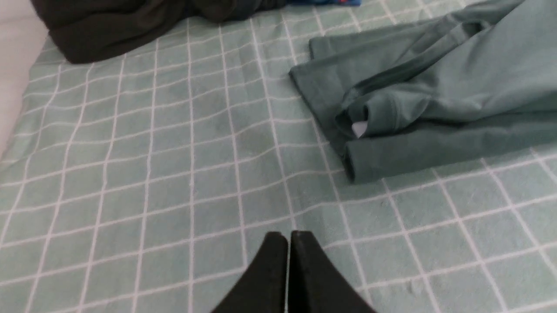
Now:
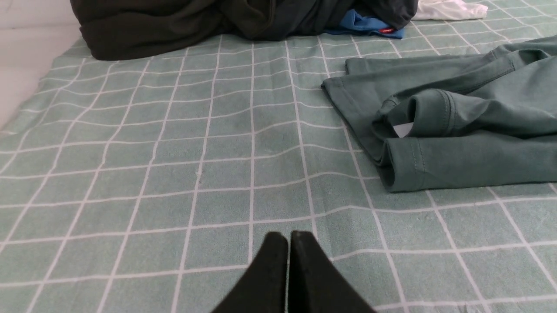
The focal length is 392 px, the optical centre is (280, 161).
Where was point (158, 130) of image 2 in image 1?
[148, 142]
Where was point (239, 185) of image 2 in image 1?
[228, 192]
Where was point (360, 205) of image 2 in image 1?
[329, 201]
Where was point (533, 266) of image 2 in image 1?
[466, 239]
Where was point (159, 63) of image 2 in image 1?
[133, 62]
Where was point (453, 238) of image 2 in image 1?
[403, 221]
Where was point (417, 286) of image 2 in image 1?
[375, 268]
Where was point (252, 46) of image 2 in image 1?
[219, 30]
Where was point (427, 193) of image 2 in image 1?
[382, 180]
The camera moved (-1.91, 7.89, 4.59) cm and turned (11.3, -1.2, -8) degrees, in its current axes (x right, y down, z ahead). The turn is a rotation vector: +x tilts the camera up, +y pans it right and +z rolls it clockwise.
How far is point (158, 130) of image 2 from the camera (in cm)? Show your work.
Same point in image 1: (148, 142)
Lens distortion: small
With the camera's turn undone = (148, 142) rotated by (-11.3, 1.2, 8) degrees = (155, 202)
Shift in y = 202 − 130 = 72 px
Pixels from centre = 202 − 161 = 41 px
Depth = (focal length × move down − pixels from centre × move ahead) / shift = (392 × 7.89 − 41 × 4.59) / 72 = (3092.88 − 188.19) / 72 = 2904.69 / 72 = 40.3 cm
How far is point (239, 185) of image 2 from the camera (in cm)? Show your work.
Same point in image 1: (228, 192)
Lens distortion: small
With the camera's turn undone = (228, 192) rotated by (-11.3, 1.2, 8) degrees = (225, 264)
Shift in y = 264 − 185 = 79 px
Pixels from centre = 264 − 161 = 103 px
Depth = (focal length × move down − pixels from centre × move ahead) / shift = (392 × 7.89 − 103 × 4.59) / 79 = (3092.88 − 472.77) / 79 = 2620.11 / 79 = 33.2 cm
